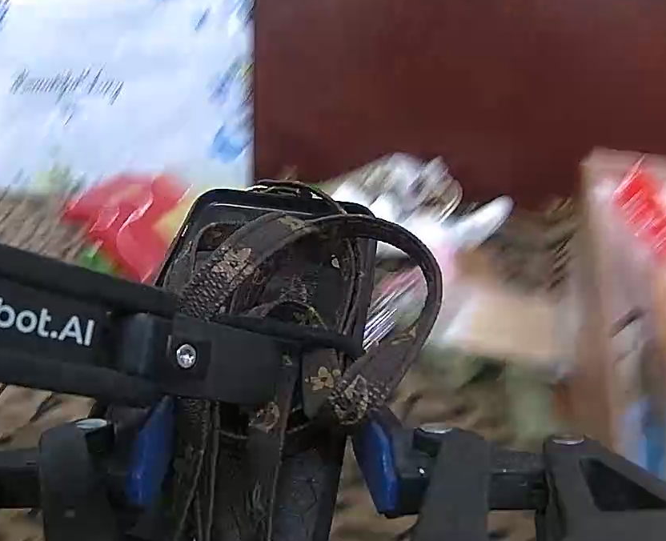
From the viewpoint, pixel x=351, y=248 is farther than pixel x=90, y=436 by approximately 0.056 m.
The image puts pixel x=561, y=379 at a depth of 0.316 m.
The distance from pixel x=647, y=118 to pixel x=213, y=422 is 0.468 m.
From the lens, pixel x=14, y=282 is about 0.067 m away.
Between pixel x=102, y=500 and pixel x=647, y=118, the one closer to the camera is pixel x=102, y=500.
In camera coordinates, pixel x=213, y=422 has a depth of 0.120 m.
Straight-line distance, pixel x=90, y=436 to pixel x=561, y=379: 0.285 m.
